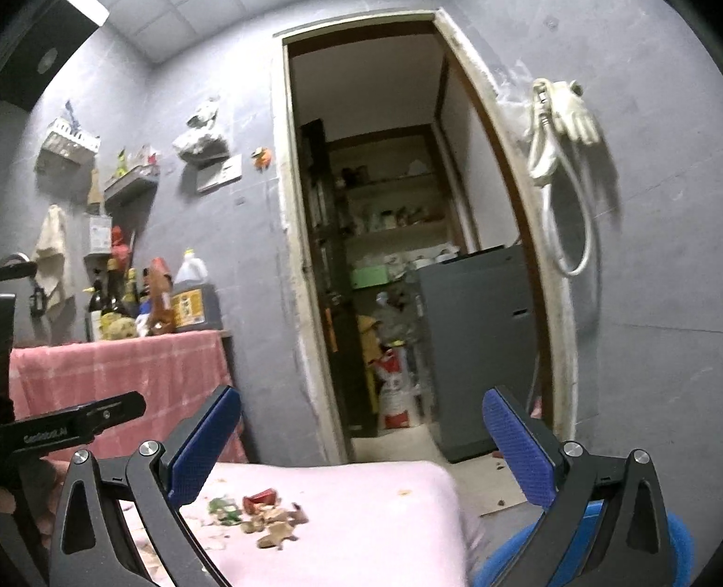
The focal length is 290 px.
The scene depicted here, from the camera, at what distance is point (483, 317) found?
105.5 cm

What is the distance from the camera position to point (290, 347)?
753mm

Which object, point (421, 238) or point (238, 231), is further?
point (421, 238)

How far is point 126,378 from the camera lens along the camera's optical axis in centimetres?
35.8

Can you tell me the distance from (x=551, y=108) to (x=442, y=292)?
76.3 centimetres

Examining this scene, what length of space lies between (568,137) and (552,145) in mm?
99

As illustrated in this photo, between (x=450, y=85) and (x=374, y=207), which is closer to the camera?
(x=450, y=85)

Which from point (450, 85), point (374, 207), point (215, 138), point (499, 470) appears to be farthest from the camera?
point (374, 207)

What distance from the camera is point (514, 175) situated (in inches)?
29.54

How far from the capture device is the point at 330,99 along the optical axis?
1.557 metres

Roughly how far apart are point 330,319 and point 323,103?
1405 millimetres

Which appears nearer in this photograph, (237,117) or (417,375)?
(237,117)

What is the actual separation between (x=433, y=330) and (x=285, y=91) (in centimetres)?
105.0

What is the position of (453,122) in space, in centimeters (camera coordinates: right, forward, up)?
(60.5, 158.5, 113.5)

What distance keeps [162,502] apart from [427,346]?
3.839 ft

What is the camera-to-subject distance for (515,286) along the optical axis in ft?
3.485

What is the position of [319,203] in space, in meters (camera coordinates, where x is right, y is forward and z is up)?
(-0.252, 1.653, 0.540)

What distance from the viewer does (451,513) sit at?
23.4 cm

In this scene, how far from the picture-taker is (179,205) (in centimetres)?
81.7

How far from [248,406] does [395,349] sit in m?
1.066

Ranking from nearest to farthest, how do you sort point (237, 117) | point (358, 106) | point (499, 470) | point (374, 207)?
point (237, 117)
point (499, 470)
point (358, 106)
point (374, 207)

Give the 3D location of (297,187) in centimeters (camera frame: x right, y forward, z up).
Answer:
(-19.2, 81.4, 32.3)

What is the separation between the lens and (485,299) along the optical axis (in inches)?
41.77
